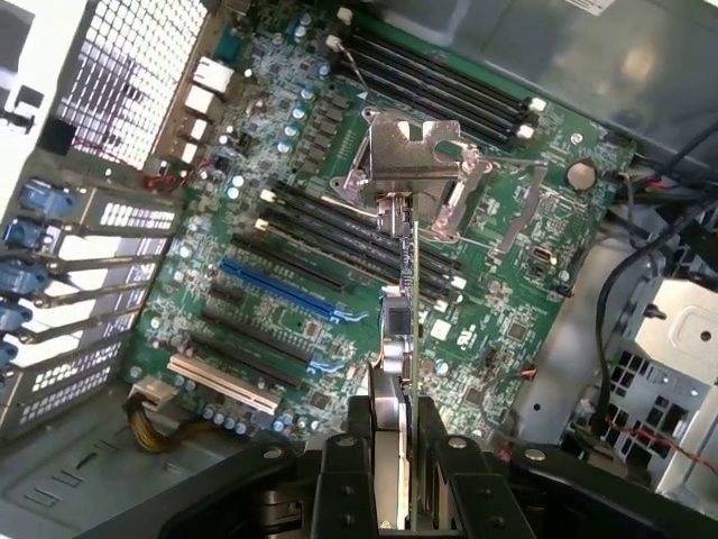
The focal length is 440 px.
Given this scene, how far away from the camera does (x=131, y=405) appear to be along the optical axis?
278mm

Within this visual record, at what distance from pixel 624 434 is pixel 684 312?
10.1 centimetres

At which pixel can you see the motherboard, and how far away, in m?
(279, 212), 0.315 m

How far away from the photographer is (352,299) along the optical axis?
12.95 inches

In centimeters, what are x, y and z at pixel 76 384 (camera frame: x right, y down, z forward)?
(-18.3, 7.2, 28.5)

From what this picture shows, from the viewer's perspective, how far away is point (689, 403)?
25.5 centimetres

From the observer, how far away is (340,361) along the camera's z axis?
33.2 cm

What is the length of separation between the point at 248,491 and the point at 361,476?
0.02 metres

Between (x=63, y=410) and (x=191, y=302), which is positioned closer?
(x=63, y=410)

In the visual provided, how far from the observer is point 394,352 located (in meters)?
0.14

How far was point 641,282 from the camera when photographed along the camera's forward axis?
336mm

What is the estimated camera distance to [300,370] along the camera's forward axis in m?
0.33

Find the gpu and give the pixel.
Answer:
[415,326]

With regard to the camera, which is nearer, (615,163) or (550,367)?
(615,163)

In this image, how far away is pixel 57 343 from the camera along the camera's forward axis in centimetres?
24.6

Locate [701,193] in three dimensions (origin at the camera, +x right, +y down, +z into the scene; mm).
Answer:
(249, -59, 316)

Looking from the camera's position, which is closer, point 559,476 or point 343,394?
point 559,476

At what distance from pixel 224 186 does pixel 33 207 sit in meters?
0.14

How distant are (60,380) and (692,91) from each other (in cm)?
39.9
